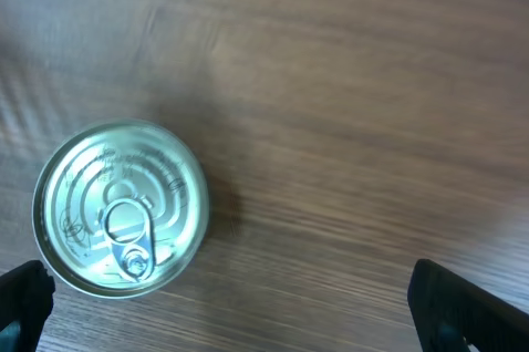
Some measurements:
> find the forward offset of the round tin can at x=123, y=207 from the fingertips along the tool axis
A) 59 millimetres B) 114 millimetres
A)
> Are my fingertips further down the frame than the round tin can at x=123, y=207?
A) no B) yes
B)
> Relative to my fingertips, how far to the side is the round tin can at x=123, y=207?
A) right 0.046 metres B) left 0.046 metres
B)
